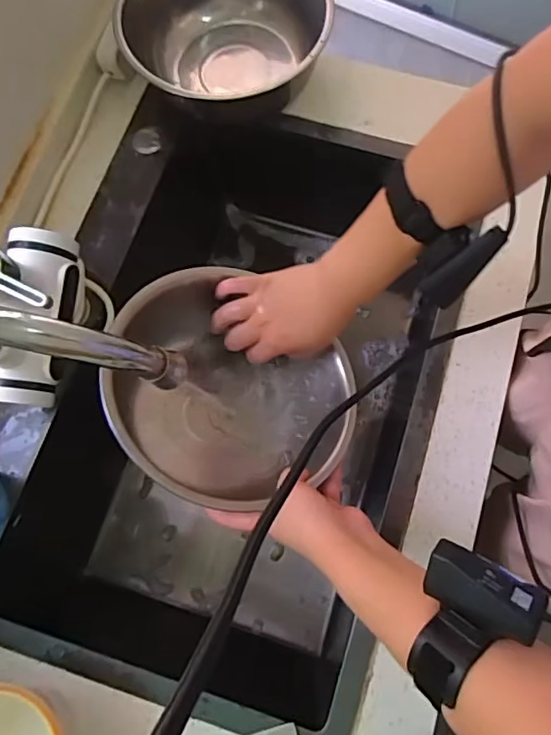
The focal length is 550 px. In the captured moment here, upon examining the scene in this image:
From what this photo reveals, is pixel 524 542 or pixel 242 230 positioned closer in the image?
pixel 524 542

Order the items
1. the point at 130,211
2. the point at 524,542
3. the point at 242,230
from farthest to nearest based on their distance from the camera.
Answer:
the point at 242,230 > the point at 130,211 > the point at 524,542

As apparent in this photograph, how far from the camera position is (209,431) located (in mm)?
572

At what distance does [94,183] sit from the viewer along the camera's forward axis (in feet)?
2.274

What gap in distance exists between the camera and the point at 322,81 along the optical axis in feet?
2.221

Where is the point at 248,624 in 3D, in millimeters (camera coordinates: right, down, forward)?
(-28, 321, 709)

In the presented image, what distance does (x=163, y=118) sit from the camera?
2.245ft

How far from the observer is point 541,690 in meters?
0.291

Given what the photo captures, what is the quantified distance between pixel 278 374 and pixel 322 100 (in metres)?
0.353

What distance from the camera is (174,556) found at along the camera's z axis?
75.9 centimetres

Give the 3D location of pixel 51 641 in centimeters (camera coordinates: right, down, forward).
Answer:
(-20.9, 26.0, 55.9)

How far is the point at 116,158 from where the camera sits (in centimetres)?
68.3

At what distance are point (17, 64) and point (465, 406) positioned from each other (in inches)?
25.52

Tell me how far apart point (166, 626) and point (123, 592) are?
0.280 feet

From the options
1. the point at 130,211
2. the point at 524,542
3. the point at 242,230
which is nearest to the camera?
the point at 524,542

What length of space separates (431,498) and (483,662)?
23.9 cm

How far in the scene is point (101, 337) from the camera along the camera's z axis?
344 millimetres

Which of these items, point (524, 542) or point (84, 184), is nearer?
point (524, 542)

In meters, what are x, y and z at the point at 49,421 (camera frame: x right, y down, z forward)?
(-0.234, 0.054, 0.616)

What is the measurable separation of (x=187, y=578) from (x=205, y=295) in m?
0.401

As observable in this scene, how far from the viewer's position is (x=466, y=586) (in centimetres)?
32.1

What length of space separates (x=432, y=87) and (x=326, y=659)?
714mm
